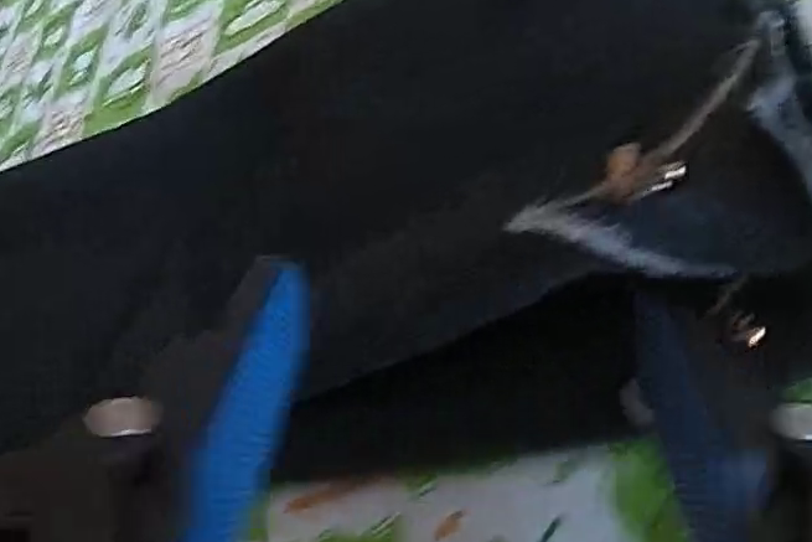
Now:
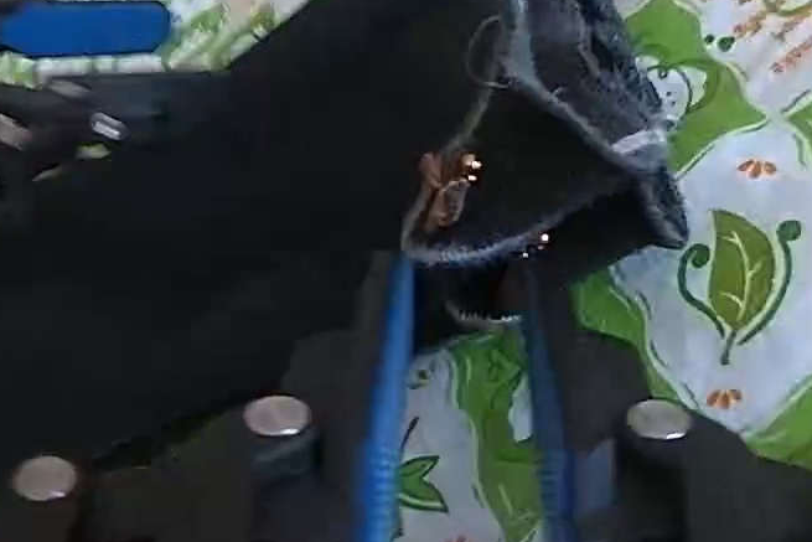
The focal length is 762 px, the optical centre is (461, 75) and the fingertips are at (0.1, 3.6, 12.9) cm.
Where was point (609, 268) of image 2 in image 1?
[810, 366]
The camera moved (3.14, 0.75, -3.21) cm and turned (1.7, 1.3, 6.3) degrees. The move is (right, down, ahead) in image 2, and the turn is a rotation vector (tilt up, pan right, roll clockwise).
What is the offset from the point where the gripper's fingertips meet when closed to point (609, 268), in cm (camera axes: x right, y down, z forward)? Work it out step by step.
In image 1: (810, 366)
Lens distortion: too large to triangulate
Depth by eye ≈ 14.0 cm
Right of the camera ≈ 2.8 cm
Down from the camera ≈ 3.7 cm
Offset = (right, down, depth) − fingertips = (2.8, 3.7, 14.0) − (0.1, 3.6, 12.9) = (2.7, 0.1, 1.1) cm
If I closed now, would that point be between the fingertips? maybe
